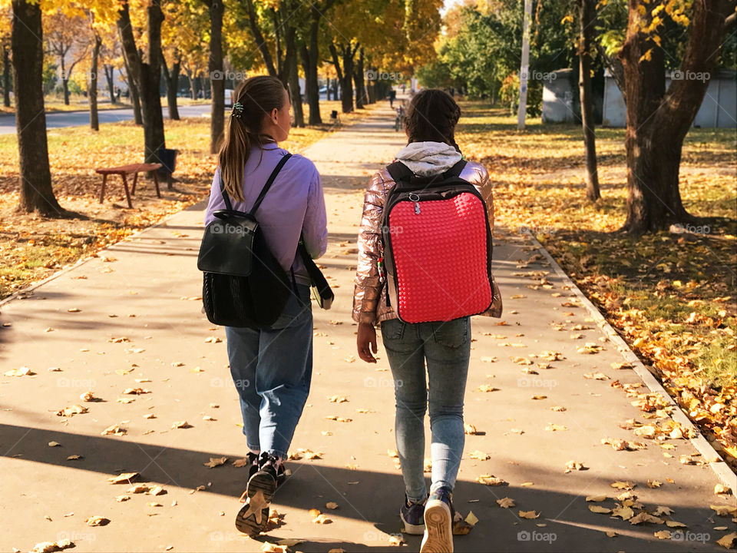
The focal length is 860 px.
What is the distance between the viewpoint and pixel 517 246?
11023 millimetres

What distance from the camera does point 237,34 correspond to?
38906 millimetres

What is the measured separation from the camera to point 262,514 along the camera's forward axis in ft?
12.1

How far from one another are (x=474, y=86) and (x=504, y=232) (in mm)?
55093

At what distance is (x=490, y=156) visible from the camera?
2431cm

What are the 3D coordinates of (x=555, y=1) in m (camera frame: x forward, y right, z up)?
(33.84, 7.40, 10.89)

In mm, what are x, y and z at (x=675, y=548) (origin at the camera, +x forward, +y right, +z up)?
(3764, 1350, -1194)

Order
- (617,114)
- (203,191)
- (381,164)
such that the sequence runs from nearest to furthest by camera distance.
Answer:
(203,191) < (381,164) < (617,114)

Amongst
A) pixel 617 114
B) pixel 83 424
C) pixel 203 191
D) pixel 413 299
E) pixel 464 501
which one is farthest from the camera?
pixel 617 114

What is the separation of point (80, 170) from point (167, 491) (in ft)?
52.2

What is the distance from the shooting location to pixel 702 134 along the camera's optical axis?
103ft

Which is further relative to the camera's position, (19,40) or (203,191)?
(203,191)

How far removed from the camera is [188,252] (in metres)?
10.3

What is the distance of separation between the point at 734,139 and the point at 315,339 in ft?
82.4

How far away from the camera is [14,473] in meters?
4.48

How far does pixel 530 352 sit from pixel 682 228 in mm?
5583

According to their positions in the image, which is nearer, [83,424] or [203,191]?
[83,424]

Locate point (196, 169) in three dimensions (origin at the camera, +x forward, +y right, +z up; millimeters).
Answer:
(19953, -4021, 2499)

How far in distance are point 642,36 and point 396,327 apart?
8.93m

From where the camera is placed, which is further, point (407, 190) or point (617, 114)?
point (617, 114)

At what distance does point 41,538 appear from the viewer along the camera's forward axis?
3793 millimetres

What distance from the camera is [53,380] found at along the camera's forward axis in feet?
19.3

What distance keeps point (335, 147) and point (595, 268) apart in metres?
18.2
